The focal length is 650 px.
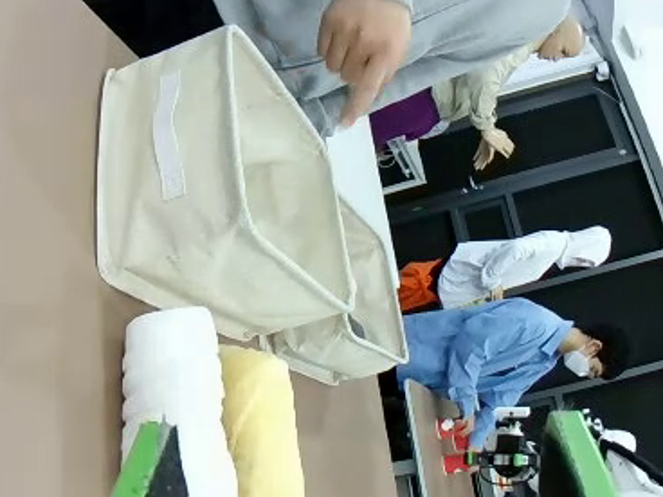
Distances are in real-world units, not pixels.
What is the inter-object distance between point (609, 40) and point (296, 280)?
391.5 cm

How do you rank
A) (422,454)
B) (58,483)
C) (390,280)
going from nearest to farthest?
(58,483)
(390,280)
(422,454)

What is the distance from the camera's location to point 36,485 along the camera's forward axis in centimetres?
37.6

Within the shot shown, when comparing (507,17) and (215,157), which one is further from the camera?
(507,17)

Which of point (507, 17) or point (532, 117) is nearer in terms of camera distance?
point (507, 17)

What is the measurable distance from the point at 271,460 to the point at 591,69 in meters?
3.97

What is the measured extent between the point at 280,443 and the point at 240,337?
0.526ft

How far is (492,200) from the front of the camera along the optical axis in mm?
4005

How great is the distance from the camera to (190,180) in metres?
0.51

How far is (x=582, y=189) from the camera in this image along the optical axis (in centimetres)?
384.7

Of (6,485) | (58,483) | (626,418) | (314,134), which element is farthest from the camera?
(626,418)

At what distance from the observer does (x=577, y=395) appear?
3.79 metres

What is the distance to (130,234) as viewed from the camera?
514mm

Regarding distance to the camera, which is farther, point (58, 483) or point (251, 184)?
point (251, 184)

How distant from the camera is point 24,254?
42.6 centimetres

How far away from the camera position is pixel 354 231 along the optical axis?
1.03 metres

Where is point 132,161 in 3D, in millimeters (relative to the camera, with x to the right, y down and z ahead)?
(-168, -74, 533)

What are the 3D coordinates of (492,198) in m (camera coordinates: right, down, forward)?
(1.009, -0.312, 4.004)

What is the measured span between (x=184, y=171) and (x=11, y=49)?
0.17 meters

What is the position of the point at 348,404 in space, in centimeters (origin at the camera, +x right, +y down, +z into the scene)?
(2.8, 26.1, 107.5)

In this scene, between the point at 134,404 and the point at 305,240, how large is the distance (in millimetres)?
345

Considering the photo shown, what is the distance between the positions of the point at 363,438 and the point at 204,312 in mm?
658

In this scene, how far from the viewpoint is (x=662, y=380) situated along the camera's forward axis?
357.0cm
